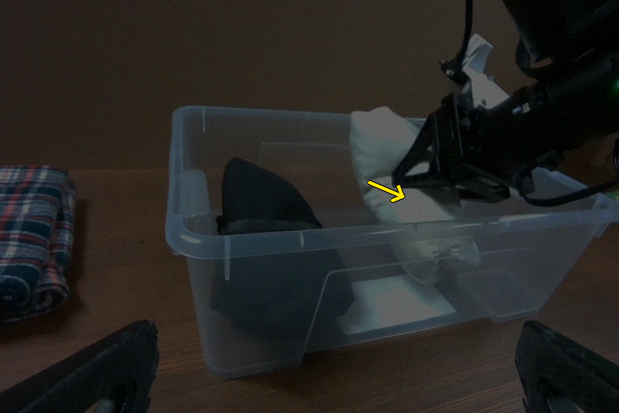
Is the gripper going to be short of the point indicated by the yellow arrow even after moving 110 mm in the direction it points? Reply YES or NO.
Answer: YES.
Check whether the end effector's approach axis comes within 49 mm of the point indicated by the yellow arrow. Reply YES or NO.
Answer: NO.
